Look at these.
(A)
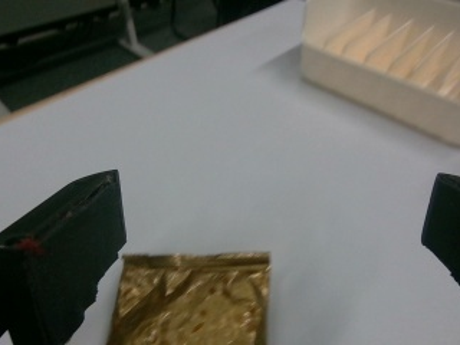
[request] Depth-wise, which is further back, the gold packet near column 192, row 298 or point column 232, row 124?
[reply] Point column 232, row 124
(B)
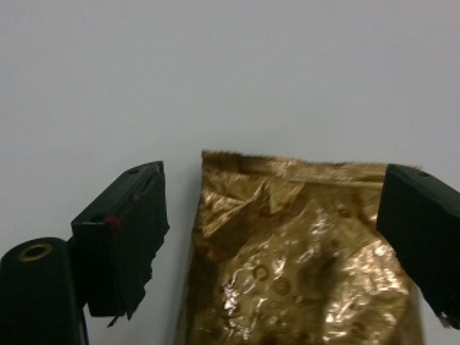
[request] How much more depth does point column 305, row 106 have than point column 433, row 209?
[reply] 10.9 cm
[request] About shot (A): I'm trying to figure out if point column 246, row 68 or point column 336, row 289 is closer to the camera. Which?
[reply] Point column 336, row 289
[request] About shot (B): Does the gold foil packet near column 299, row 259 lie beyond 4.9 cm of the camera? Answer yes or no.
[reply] Yes
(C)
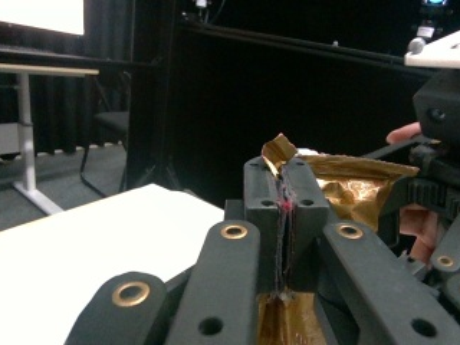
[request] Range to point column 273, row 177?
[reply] 9.9 cm
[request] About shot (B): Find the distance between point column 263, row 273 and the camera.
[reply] 11.3 cm
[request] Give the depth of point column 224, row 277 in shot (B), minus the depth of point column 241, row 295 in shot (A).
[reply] -7.1 cm
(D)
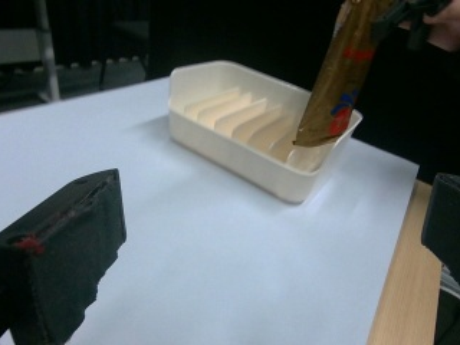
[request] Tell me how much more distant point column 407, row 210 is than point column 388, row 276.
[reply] 10.9 cm
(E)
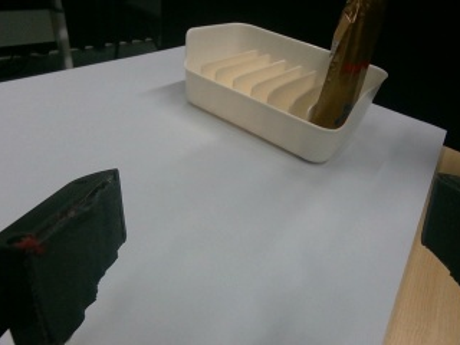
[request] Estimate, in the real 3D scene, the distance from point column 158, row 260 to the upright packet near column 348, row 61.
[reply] 25.3 cm
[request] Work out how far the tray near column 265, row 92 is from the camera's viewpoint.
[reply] 37.1 cm
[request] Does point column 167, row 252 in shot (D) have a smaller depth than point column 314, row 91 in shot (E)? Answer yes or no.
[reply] Yes
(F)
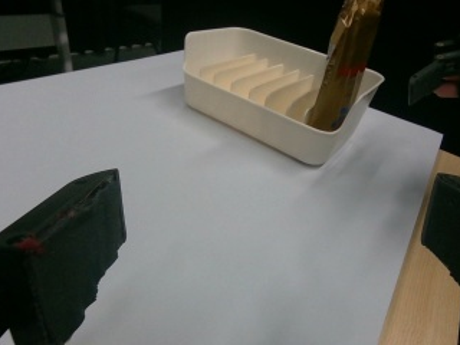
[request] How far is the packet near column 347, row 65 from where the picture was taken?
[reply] 30.6 cm
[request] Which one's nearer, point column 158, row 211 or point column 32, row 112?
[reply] Point column 158, row 211
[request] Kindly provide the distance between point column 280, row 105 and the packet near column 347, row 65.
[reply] 8.7 cm
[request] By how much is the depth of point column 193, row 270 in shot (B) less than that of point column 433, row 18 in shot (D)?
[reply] 20.8 cm
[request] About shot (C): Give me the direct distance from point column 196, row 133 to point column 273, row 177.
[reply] 142.4 cm
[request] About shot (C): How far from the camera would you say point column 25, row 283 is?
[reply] 37.2 cm
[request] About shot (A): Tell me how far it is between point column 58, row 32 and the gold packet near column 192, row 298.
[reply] 221.7 cm
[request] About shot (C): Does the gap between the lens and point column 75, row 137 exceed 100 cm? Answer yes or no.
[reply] Yes
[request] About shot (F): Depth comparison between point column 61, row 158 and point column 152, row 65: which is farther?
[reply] Point column 152, row 65
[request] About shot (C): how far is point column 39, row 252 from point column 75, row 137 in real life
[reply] 208.1 cm
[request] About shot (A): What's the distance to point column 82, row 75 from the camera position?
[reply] 161.3 cm
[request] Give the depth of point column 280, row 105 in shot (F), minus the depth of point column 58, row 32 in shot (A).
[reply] -156.0 cm
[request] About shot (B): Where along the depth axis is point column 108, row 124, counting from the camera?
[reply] 17.3 cm
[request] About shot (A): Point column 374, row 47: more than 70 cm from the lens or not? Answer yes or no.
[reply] No
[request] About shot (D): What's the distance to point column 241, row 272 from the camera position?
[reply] 27.7 cm
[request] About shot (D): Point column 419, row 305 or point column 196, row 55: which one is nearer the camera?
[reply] Point column 419, row 305
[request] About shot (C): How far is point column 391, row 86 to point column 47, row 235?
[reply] 101.6 cm
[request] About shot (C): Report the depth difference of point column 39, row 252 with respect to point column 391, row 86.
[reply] -56.1 cm
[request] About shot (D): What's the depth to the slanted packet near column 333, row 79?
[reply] 31.7 cm
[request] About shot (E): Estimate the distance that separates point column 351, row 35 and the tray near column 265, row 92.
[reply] 11.4 cm
